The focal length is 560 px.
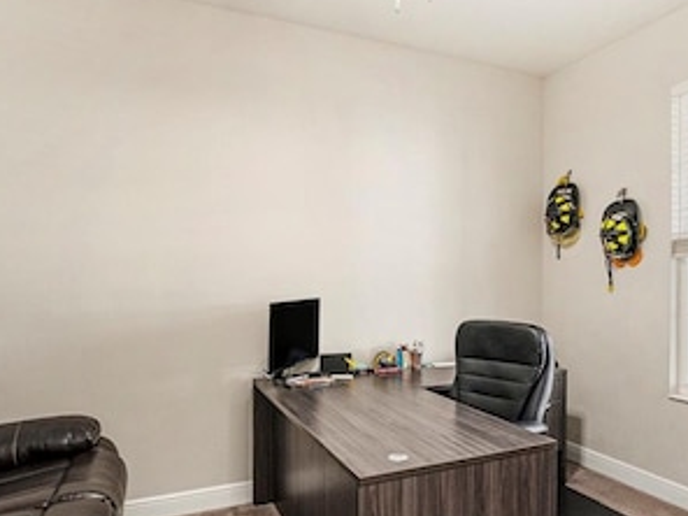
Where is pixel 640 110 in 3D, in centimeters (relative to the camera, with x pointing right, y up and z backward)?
(181, 89, -325)

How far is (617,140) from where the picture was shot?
3418 mm

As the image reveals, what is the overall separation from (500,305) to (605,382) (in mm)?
891

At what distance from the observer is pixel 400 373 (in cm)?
346

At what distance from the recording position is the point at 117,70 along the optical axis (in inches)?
125

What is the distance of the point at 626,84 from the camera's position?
3358mm

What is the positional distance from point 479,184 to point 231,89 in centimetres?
174

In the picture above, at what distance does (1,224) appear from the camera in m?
2.98

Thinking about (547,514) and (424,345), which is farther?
(424,345)

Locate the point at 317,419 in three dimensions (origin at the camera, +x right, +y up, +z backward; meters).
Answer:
(-0.09, -0.69, -2.37)

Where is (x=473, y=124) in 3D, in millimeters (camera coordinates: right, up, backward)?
(942, 924, -3921)

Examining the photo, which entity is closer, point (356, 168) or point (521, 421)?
point (521, 421)

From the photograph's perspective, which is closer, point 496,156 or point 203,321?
point 203,321

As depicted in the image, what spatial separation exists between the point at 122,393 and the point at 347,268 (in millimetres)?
1424

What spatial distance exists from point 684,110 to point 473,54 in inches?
56.2

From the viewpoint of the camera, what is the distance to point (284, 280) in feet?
11.2

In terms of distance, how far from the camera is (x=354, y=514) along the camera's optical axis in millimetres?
1707

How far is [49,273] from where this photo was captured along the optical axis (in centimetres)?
303

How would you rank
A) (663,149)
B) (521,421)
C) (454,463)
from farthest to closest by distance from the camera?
(663,149) > (521,421) > (454,463)

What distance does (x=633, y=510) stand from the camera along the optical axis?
2.81 m

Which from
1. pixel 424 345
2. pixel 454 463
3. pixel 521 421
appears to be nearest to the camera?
pixel 454 463

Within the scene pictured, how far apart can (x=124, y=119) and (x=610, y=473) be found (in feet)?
11.5

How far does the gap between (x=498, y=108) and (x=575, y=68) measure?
58 cm
